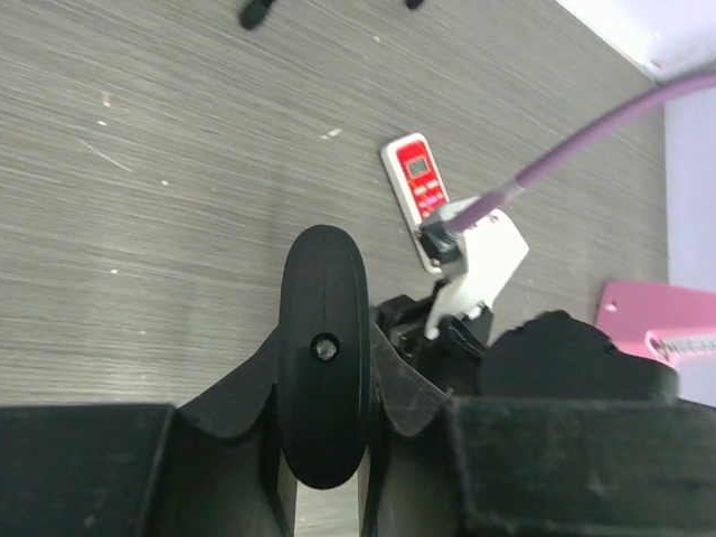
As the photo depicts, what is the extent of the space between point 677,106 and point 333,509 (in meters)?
0.905

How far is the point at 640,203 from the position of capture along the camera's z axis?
30.86 inches

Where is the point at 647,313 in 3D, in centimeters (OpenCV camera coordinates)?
(36.5, 5.7, 62.5)

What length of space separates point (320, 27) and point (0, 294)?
1.115 feet

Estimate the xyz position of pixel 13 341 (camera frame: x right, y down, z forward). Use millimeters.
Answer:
(-207, 44, 279)

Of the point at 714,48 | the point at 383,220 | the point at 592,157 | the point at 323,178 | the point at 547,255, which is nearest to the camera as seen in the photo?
the point at 323,178

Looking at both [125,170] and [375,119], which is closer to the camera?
[125,170]

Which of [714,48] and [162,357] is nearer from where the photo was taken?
[162,357]

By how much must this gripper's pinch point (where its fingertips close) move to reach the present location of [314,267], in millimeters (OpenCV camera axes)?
(3, -19, -67)

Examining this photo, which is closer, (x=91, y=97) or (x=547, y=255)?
(x=91, y=97)

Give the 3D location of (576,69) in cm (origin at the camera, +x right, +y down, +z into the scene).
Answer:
(31.5, -28.7, 70.8)

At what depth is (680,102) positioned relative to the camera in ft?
2.881

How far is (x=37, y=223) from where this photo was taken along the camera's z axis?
0.959ft

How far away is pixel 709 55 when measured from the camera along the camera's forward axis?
2.730 ft

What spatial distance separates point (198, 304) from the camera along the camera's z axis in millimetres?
348

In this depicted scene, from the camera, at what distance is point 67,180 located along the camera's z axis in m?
0.305

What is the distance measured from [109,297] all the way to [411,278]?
27.1 centimetres

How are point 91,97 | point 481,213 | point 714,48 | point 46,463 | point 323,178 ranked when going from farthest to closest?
point 714,48
point 323,178
point 91,97
point 481,213
point 46,463

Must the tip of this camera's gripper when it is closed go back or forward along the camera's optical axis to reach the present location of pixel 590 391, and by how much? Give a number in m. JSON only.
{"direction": "forward", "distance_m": 0.034}

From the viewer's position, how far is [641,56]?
2.721 ft

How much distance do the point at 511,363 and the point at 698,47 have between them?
0.885 metres

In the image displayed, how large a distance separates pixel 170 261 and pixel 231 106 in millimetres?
134

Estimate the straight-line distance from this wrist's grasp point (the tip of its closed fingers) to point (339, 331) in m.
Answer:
0.070

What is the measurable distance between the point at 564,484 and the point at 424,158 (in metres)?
0.467

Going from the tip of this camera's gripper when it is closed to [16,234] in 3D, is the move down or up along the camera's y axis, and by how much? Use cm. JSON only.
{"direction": "up", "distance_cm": 4.0}

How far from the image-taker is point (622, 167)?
75.9cm

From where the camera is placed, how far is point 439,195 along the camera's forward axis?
1.591ft
